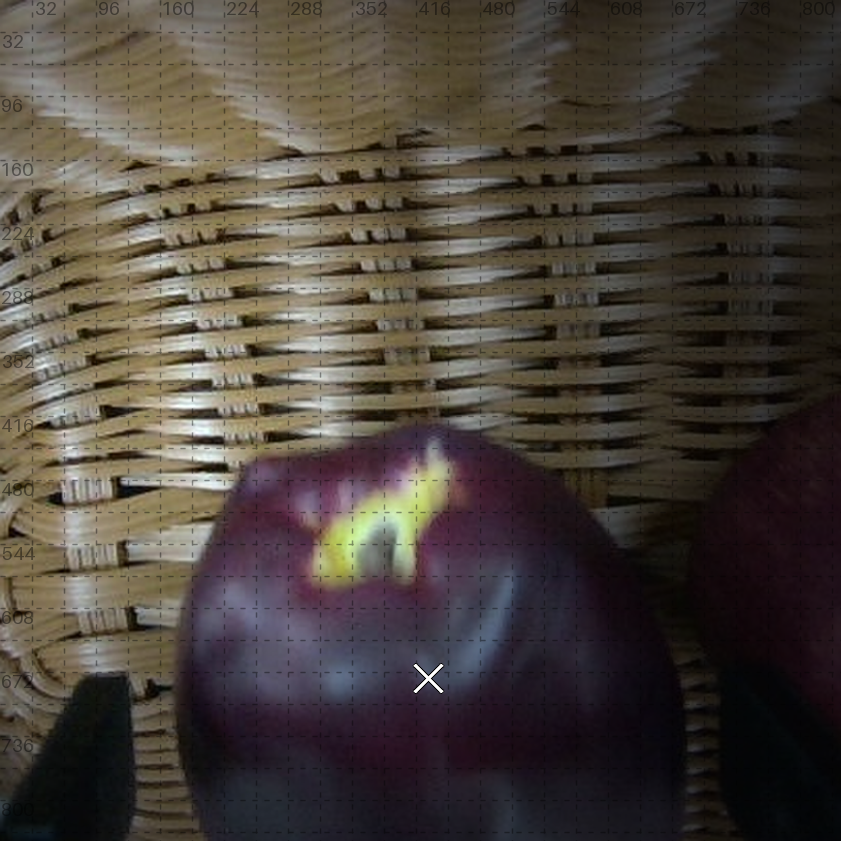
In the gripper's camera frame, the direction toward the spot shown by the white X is up.
